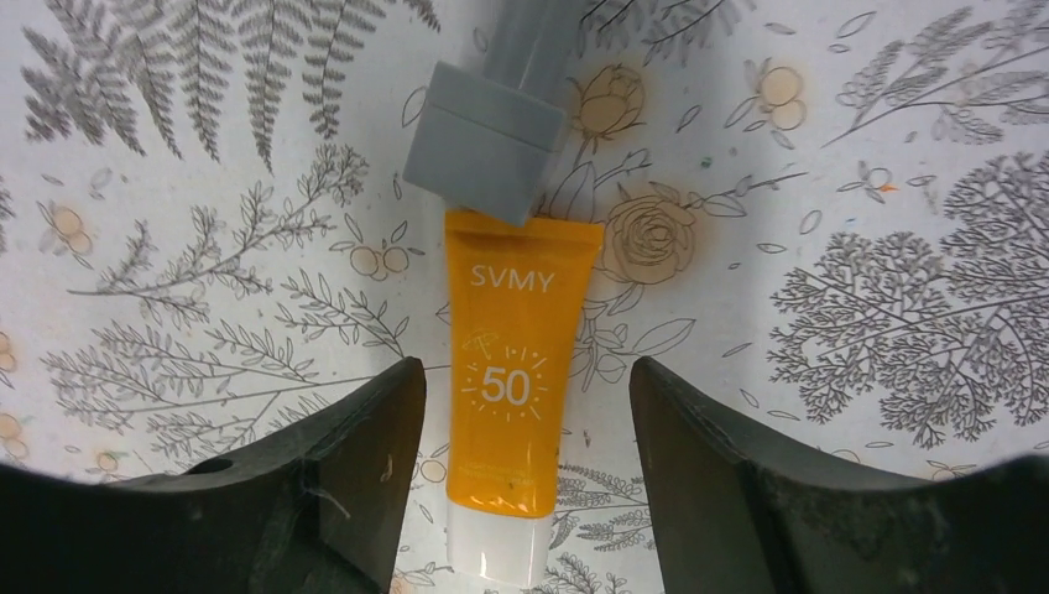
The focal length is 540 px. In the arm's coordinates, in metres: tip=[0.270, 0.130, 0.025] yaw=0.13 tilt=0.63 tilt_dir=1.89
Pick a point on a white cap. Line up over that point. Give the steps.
White cap: pixel (496, 543)
Where the gripper would land: (529, 361)
Error right in the image ~ -0.011 m
Error up in the image ~ -0.061 m
Image right, in the arm's axes = (cos(yaw), sin(yaw)) = (cos(0.13), sin(0.13)) = (0.992, 0.130)
Image up, in the arm's axes = (-sin(yaw), cos(yaw)) = (-0.130, 0.992)
Move = error right * image right + error up * image up = -0.011 * (0.992, 0.130) + (-0.061) * (-0.130, 0.992) = (-0.003, -0.062) m
Goal = tip + move = (0.270, 0.130) + (-0.003, -0.062) = (0.267, 0.068) m
Length of the move = sqrt((-0.003)**2 + (-0.062)**2) = 0.062 m
Lined up to begin with (within 0.02 m)? 0.062 >= 0.02, so no
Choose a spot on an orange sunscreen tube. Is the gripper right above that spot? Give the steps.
Orange sunscreen tube: pixel (518, 266)
Where the gripper would land: (529, 361)
Error right in the image ~ -0.002 m
Error up in the image ~ 0.028 m
Image right, in the arm's axes = (cos(yaw), sin(yaw)) = (cos(0.13), sin(0.13)) = (0.992, 0.130)
Image up, in the arm's axes = (-sin(yaw), cos(yaw)) = (-0.130, 0.992)
Move = error right * image right + error up * image up = -0.002 * (0.992, 0.130) + 0.028 * (-0.130, 0.992) = (-0.006, 0.028) m
Goal = tip + move = (0.270, 0.130) + (-0.006, 0.028) = (0.264, 0.158) m
Length of the move = sqrt((-0.006)**2 + 0.028**2) = 0.029 m
Lined up (within 0.02 m)? 0.029 >= 0.02, so no
